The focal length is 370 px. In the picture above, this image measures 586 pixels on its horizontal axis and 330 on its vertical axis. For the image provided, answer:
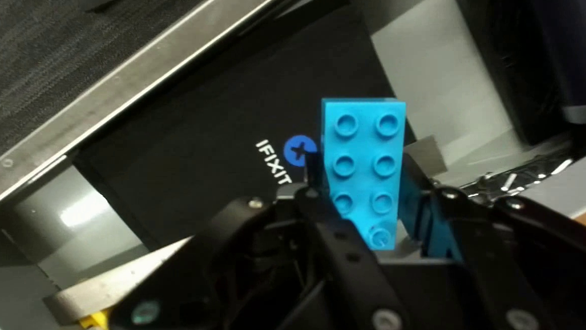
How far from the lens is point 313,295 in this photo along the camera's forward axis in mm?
85

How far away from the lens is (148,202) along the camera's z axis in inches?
10.56

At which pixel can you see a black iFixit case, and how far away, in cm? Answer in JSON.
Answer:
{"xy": [186, 129], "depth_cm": 25.3}

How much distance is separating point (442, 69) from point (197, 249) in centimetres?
23.3

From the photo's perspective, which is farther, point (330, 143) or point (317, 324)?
point (330, 143)

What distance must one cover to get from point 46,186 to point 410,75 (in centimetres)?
29.0

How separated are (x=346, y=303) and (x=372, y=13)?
0.231 meters

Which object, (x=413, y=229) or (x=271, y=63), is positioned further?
(x=271, y=63)

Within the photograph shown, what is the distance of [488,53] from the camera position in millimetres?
246

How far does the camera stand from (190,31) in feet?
0.684

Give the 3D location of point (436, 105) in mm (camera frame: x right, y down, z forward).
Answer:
(106, -44, 274)

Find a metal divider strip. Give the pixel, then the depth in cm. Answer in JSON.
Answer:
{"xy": [116, 281], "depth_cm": 28.4}

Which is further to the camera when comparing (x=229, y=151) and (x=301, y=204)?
(x=229, y=151)

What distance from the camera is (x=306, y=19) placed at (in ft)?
0.763

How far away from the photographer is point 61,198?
0.293 meters

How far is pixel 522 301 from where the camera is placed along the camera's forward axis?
7.2 cm

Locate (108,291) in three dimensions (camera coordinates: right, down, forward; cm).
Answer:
(-14.2, 9.8, 28.7)

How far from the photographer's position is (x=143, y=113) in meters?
0.248

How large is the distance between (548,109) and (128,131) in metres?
0.275
